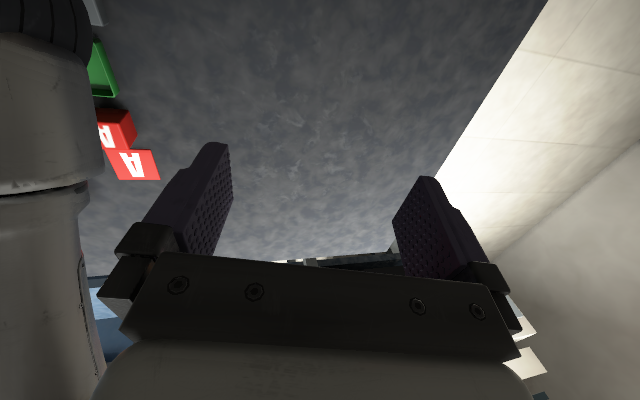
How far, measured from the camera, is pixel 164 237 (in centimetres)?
7.2

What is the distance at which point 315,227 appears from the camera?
0.99 m

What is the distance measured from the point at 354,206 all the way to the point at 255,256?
48.0cm

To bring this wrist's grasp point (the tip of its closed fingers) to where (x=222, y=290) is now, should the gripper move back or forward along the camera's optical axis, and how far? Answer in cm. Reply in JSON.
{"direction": "back", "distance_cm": 7.3}

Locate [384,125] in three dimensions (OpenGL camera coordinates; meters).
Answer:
(0.191, 0.221, -0.715)

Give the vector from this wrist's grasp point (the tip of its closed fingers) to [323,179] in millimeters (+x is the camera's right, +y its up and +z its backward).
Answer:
(11, 63, -684)

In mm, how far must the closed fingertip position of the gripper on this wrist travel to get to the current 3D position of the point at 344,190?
749

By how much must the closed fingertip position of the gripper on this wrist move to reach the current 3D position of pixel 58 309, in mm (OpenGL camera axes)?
(-175, -80, -30)

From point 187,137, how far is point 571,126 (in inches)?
114.50

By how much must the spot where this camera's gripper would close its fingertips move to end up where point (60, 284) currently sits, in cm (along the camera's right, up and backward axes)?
(-17.3, -6.3, -2.9)

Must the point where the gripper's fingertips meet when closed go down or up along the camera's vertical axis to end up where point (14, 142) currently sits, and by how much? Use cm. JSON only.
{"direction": "up", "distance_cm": 2.3}

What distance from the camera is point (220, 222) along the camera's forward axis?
0.377 feet

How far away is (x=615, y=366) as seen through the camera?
8.441ft

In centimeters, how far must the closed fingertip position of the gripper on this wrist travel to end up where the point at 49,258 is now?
17.9

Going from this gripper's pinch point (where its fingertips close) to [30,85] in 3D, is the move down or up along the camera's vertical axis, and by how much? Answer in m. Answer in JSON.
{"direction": "up", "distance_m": 0.053}

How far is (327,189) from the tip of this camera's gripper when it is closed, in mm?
723

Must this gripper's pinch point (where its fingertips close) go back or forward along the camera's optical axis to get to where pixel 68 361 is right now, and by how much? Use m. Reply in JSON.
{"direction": "forward", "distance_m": 0.038}

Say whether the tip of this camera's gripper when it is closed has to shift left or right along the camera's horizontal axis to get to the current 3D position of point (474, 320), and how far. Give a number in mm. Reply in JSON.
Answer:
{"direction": "right", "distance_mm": 41}

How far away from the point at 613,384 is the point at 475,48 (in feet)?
13.55

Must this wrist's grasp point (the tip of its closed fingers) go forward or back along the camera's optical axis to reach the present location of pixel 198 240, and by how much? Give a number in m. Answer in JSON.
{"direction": "back", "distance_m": 0.043}
